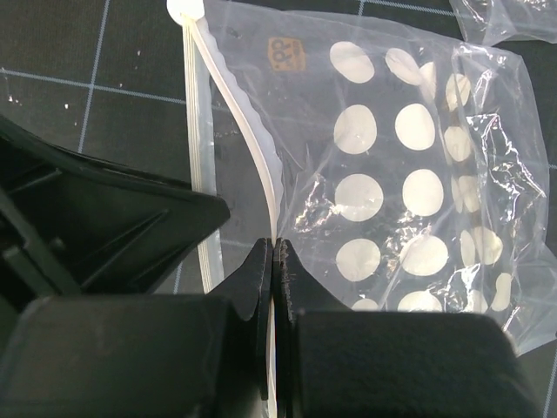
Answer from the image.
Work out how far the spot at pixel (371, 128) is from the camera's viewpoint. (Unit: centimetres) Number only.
25.2
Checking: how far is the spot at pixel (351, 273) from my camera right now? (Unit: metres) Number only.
0.237
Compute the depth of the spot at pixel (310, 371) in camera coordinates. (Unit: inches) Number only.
1.2
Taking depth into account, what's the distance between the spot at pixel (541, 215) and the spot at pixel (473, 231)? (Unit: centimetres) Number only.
6.4
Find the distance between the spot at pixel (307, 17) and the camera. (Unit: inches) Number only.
10.7
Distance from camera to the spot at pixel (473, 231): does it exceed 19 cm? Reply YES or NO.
YES.
